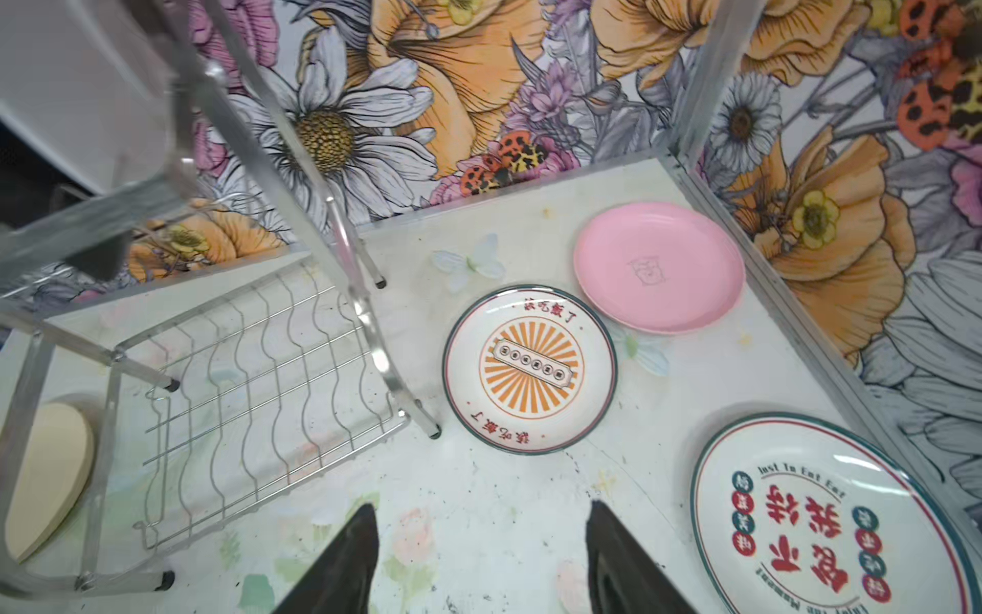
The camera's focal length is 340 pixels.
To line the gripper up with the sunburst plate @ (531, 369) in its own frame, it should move 2 inches to the right and 6 inches down.
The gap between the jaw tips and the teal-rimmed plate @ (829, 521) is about 16 inches.
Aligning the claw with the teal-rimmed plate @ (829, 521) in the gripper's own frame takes 12 inches to the right and 8 inches down.
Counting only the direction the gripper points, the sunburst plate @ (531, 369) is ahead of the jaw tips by 11 inches.
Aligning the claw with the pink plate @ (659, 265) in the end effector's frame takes 9 inches to the right and 2 inches down.
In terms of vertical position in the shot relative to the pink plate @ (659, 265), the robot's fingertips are further down.
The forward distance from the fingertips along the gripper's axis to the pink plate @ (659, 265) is 15 inches.
